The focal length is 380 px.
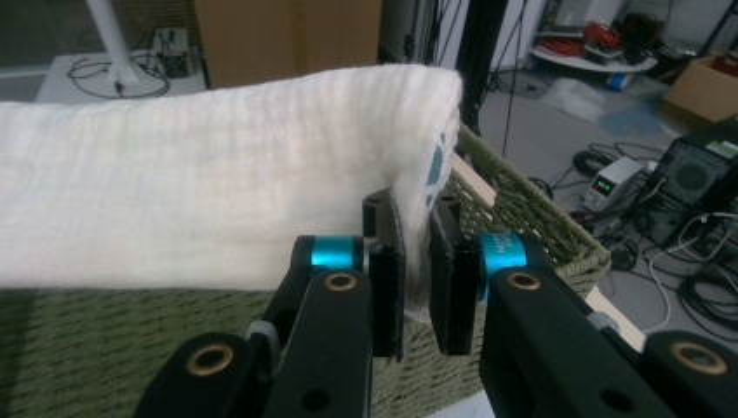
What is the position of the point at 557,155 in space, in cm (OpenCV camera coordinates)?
(87.4, -24.8, 172.8)

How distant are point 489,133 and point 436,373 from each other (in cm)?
179.7

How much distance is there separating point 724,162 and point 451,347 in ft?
4.67

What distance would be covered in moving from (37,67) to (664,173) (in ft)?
10.02

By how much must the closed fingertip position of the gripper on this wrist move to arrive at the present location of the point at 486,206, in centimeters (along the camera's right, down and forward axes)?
(8.6, -1.1, 18.8)

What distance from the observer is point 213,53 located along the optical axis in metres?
1.58

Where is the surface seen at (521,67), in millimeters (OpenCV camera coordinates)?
(914, -849, 2235)

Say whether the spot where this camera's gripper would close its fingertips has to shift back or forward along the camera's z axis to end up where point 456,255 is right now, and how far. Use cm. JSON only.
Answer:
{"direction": "back", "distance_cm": 3.2}

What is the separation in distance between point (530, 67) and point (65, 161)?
272.2 cm

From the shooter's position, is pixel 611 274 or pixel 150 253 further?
pixel 611 274

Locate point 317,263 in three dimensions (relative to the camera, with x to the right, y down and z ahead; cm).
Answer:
(-1.1, 1.2, 8.3)

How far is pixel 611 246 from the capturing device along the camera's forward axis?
4.039 feet

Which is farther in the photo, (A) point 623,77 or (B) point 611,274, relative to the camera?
(A) point 623,77

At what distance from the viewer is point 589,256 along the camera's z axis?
0.21m

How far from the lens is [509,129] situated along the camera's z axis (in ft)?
6.16

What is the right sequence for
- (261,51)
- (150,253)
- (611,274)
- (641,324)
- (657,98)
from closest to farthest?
1. (150,253)
2. (641,324)
3. (611,274)
4. (261,51)
5. (657,98)

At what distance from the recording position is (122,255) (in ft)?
0.51

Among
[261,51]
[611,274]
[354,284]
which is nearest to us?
[354,284]

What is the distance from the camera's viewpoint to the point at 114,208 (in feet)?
0.52

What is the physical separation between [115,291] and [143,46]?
2093mm

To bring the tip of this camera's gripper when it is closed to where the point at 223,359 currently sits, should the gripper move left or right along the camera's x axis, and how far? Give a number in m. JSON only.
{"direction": "left", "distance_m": 0.030}

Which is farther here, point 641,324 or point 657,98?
point 657,98

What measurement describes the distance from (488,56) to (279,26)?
893 millimetres

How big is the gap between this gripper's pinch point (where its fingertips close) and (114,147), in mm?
134

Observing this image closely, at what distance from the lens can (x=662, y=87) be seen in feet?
7.65

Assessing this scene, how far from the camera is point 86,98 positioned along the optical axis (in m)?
1.51

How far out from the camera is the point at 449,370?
0.22 metres
